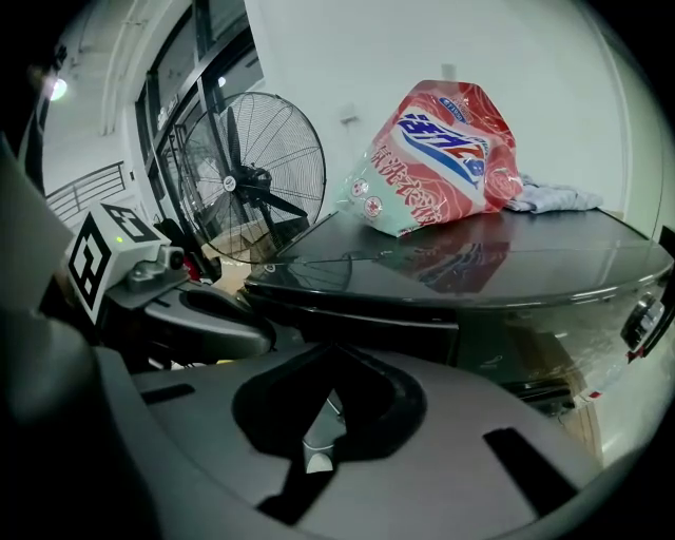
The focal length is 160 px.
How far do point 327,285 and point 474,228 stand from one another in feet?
0.531

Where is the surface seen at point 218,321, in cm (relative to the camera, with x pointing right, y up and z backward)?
(-8.4, -4.0, -9.5)

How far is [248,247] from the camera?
1027 mm

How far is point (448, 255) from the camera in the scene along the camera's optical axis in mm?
109

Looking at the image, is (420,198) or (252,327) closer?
(252,327)

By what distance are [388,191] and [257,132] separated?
2.314 feet

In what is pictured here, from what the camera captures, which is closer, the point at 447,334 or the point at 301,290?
the point at 447,334

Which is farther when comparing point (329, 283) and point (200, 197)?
point (200, 197)

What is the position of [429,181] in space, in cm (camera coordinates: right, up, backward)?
(9.4, 8.5, -13.6)

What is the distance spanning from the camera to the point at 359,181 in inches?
7.07

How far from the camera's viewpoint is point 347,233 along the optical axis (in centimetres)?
22.2

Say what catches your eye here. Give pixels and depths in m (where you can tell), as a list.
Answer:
- panel (369, 335)
- standing fan (248, 178): 0.570 m

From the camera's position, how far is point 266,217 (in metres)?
0.735

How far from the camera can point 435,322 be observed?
96 mm

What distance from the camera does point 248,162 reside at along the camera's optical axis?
0.579 meters

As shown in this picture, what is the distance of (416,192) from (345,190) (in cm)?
9.4

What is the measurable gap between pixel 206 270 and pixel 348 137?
9.327ft

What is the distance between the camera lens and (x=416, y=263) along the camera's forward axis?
11.5cm
